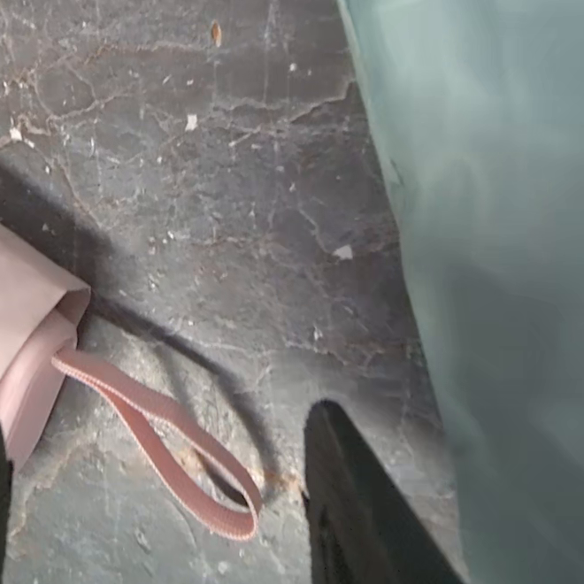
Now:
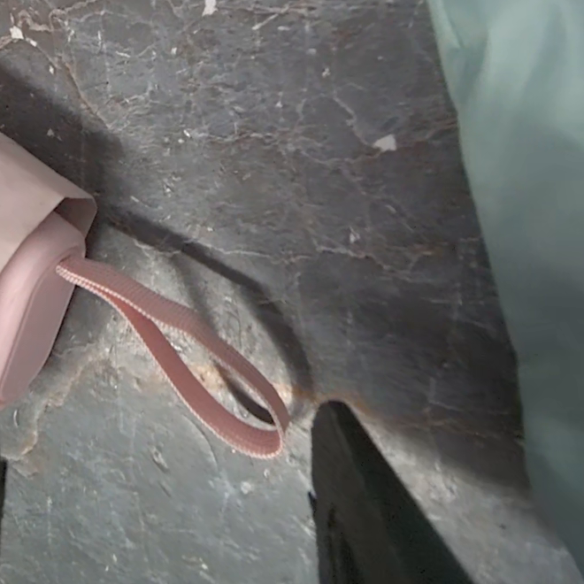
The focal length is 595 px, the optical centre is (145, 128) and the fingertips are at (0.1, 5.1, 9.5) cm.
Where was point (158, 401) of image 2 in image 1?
[142, 484]
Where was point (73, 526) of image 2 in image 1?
out of view
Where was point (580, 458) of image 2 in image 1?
[501, 540]
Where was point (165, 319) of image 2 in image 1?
[150, 407]
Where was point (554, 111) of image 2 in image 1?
[470, 248]
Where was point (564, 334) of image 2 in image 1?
[486, 433]
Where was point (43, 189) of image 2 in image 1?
[48, 284]
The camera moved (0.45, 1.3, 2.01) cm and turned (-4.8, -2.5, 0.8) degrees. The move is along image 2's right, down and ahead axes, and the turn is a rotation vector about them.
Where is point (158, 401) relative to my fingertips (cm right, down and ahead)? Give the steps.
Match in image 1: (142, 484)
Lens distortion: small, but non-square pixels can throw off triangulation
Depth by eye ≈ 15.8 cm
Right of the camera ≈ 0.3 cm
Down from the camera ≈ 6.8 cm
Offset = (right, down, depth) − fingertips = (0.3, 6.8, 15.8) − (0.1, 5.1, 9.5) = (0.2, 1.7, 6.3) cm
Between the fingers? no
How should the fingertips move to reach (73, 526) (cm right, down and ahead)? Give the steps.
Match in image 1: out of view, so can't triangulate
Depth by eye ≈ 17.1 cm
Right of the camera ≈ -2.1 cm
Down from the camera ≈ 10.7 cm
Offset = (right, down, depth) − fingertips = (-2.1, 10.7, 17.1) − (0.1, 5.1, 9.5) = (-2.2, 5.6, 7.6) cm
Between the fingers? no
